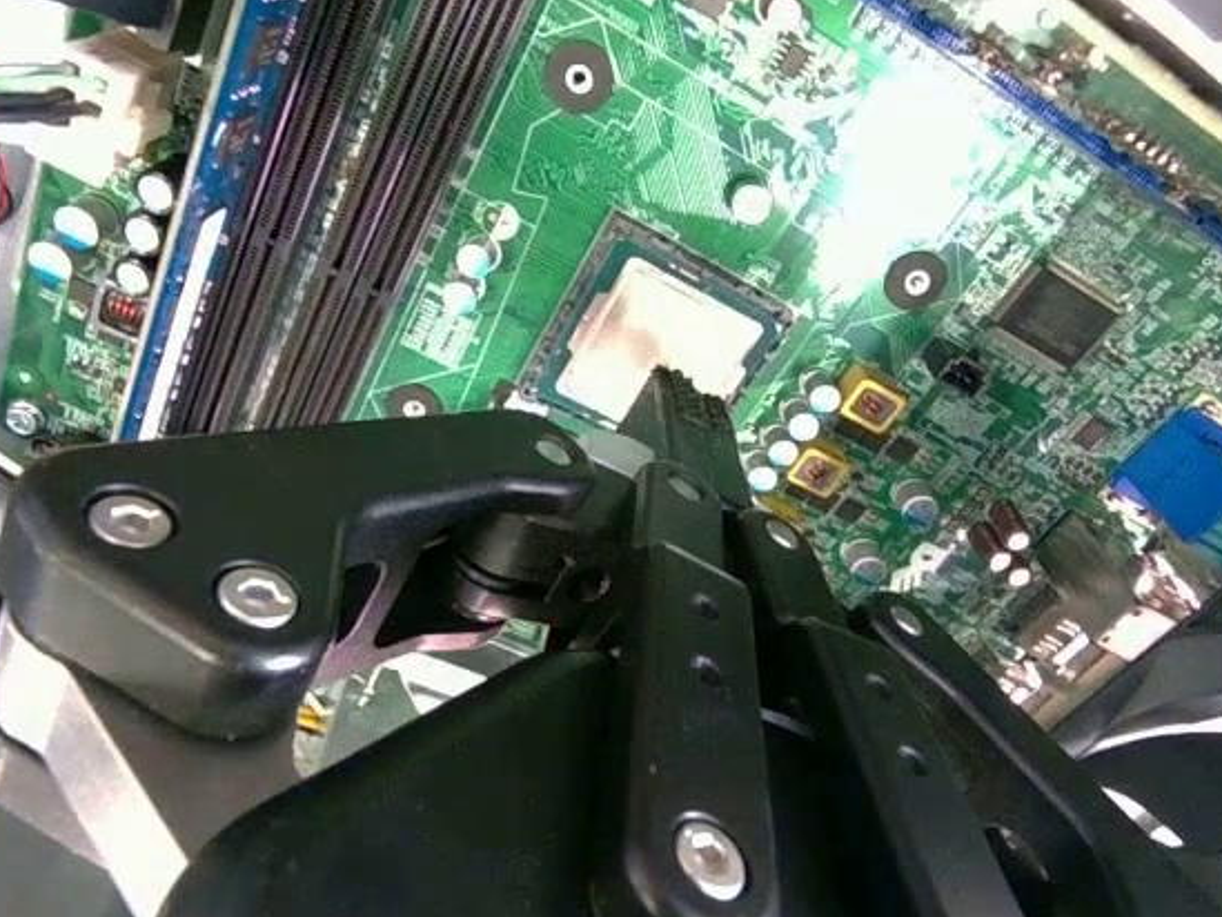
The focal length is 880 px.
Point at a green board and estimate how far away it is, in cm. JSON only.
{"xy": [887, 156], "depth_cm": 16.1}
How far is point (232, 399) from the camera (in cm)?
18.3
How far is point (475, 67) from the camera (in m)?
0.150
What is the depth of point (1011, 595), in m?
0.216
